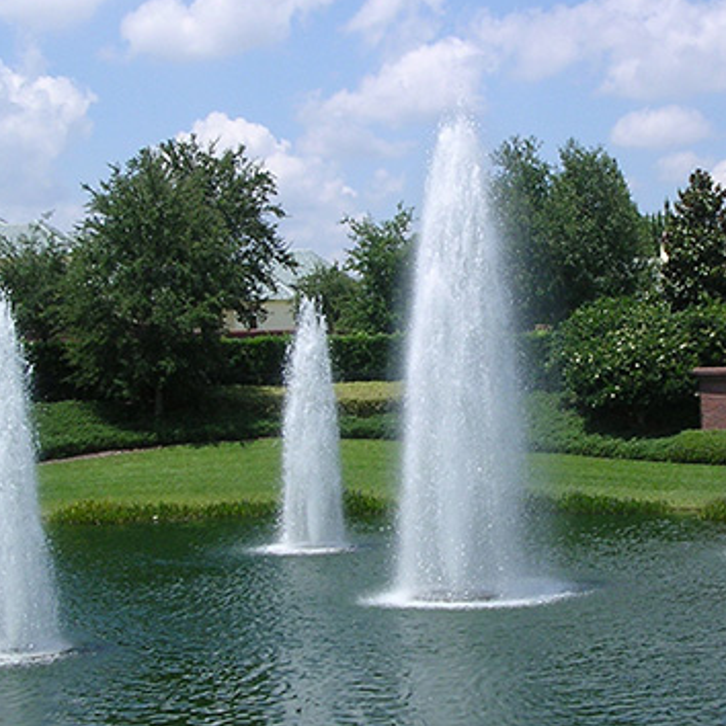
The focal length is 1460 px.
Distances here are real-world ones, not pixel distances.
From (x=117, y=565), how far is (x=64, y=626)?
565cm

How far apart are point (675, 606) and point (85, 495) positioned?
62.7 feet

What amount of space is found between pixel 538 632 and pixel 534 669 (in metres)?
1.90

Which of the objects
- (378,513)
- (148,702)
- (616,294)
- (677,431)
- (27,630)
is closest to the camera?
(148,702)

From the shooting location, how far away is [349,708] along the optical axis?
15.0 m

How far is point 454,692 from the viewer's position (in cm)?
1546

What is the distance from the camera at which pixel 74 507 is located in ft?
106

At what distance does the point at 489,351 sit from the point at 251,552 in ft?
24.3

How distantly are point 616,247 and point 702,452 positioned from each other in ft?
114

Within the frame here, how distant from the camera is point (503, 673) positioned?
1619 cm

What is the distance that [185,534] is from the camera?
97.1 feet

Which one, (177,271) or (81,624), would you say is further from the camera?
(177,271)

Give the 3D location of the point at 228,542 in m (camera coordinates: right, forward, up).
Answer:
(-2.57, 28.33, -3.45)

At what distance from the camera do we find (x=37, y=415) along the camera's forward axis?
44.4 metres

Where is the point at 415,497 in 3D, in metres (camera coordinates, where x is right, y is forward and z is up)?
(0.78, 21.78, -2.00)

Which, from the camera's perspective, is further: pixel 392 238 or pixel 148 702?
pixel 392 238

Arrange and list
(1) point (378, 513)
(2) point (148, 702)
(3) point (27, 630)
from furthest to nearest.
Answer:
1. (1) point (378, 513)
2. (3) point (27, 630)
3. (2) point (148, 702)

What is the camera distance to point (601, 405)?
4030cm

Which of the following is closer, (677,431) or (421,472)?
(421,472)

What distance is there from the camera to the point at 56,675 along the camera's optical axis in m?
16.8

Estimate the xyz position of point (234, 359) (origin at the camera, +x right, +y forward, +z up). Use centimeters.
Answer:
(-445, 5108, 11)

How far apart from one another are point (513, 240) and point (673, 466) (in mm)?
31317

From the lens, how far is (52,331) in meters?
50.5
